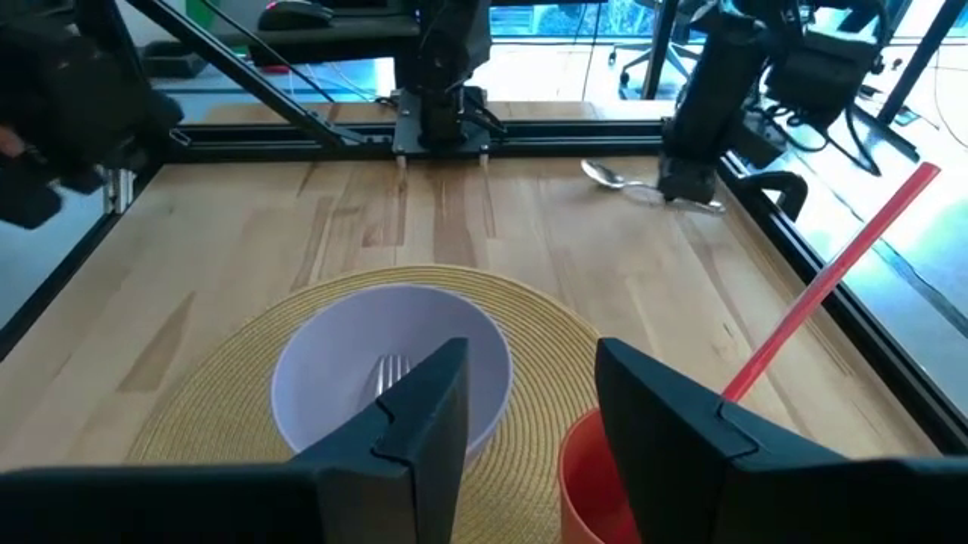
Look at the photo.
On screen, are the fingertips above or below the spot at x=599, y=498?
above
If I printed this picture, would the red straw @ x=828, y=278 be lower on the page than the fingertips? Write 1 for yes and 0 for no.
0
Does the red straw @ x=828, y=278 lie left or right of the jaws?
right
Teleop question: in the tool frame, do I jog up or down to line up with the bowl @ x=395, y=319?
down
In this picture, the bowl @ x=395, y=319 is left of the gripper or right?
left
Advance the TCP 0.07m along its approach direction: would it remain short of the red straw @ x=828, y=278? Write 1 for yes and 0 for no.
1
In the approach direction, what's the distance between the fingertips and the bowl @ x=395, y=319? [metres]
0.230m
